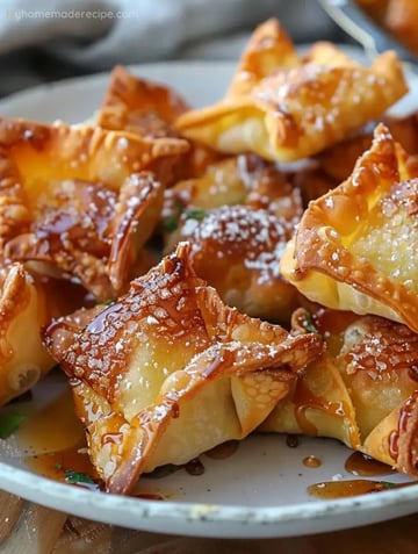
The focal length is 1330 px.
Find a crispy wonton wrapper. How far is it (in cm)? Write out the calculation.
Location: (172, 373)
Endpoints: (77, 403), (318, 336)
Apparent span = √((318 - 77)² + (403 - 336)²) = 250 px
Physical span ≈ 6.3 cm
Depth = focal length × physical span / apparent span = 1330 × 6.3 / 250 = 33.5 cm
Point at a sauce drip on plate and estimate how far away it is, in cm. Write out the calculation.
Location: (366, 466)
Endpoints: (346, 461), (395, 472)
Apparent span = √((395 - 346)² + (472 - 461)²) = 50 px
Physical span ≈ 1.3 cm
Depth = focal length × physical span / apparent span = 1330 × 1.3 / 50 = 34.6 cm
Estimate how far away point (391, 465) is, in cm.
33.3
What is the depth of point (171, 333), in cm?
33.7
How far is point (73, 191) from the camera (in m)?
0.386
